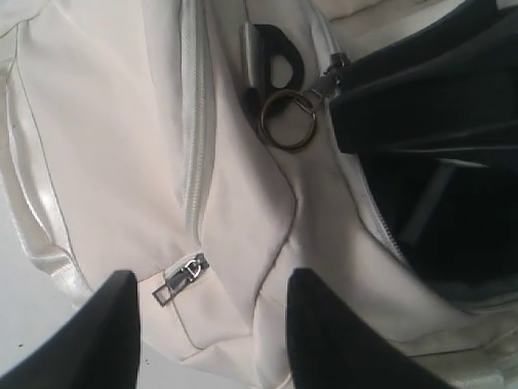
aim check on the bag seen at 135,163, tolerance 0.037 meters
no

How far away from the viewer does the bag seen at 135,163 sit? (in metres)
Close to 0.305 meters.

What's the depth to the zip seen at 194,268? (in metres)
About 0.296 meters from the camera.

Need the left-right offset of the zip seen at 194,268 wrt the fingertips. (in metres)
I'd say 0.008 meters left.

